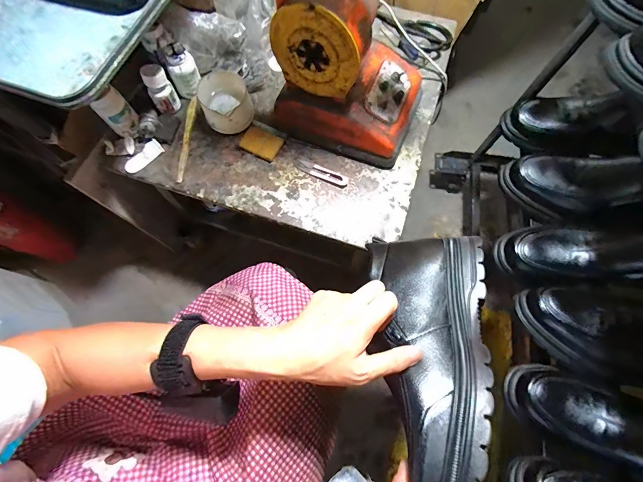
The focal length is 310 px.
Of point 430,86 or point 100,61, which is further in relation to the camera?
point 430,86

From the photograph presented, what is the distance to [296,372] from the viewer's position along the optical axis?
0.843 ft

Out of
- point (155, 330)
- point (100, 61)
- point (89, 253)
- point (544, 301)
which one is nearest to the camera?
point (155, 330)

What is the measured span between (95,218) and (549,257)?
50.94 inches

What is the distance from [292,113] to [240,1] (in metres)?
0.256

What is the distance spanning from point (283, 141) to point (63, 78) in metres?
0.315

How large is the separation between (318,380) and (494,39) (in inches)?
58.90

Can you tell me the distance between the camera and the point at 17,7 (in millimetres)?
420

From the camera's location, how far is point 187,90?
1.916ft

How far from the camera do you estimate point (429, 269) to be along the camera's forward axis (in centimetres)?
33.9

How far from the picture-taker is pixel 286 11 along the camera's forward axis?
1.261 ft

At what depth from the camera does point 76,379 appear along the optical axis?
0.260 metres

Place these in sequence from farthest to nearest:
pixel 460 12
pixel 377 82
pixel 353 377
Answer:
pixel 460 12 → pixel 377 82 → pixel 353 377

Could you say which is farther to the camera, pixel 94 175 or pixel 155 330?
pixel 94 175

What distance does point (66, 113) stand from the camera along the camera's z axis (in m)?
0.488

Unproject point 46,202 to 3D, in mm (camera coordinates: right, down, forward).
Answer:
(-826, -117, 920)

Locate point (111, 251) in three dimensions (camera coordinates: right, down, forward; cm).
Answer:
(-61.0, 3.2, 89.0)

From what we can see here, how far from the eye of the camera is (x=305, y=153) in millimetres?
567

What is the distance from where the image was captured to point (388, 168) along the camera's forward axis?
558mm

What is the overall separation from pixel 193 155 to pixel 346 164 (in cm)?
28.1

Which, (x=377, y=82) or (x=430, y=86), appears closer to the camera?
(x=377, y=82)

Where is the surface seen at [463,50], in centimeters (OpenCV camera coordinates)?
(58.3, -78.1, 125.8)

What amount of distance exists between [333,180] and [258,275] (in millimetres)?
223
